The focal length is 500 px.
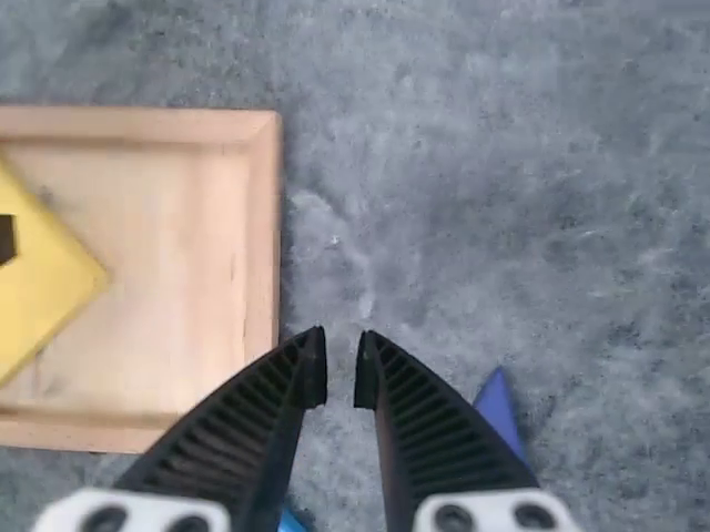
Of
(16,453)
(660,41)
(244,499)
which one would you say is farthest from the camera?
(16,453)

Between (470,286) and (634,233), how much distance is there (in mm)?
59

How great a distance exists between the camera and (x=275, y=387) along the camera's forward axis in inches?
4.10

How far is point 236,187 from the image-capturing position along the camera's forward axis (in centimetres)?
17.9

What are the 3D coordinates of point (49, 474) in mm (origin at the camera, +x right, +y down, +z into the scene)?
(-124, 82, 196)

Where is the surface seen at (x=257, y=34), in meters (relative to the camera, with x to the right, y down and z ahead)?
(-0.038, -0.081, 0.175)

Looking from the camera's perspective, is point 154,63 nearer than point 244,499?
No

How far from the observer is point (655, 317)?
0.580ft

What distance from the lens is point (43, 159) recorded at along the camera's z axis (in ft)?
0.600

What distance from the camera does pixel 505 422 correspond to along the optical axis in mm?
176

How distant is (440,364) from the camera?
0.184m

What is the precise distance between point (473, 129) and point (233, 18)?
0.302 feet

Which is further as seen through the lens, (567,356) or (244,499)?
(567,356)

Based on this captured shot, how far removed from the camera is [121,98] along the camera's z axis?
7.09 inches

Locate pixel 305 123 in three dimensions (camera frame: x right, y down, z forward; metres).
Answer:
(-0.021, -0.051, 0.177)

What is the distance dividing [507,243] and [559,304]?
29mm

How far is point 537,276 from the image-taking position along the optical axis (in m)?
0.178

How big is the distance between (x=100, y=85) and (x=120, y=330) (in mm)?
89

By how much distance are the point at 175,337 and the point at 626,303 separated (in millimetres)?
163

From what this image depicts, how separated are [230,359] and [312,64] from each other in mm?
110

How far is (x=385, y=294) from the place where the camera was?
18.1cm

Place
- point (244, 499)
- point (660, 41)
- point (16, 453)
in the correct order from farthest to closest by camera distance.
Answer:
point (16, 453)
point (660, 41)
point (244, 499)
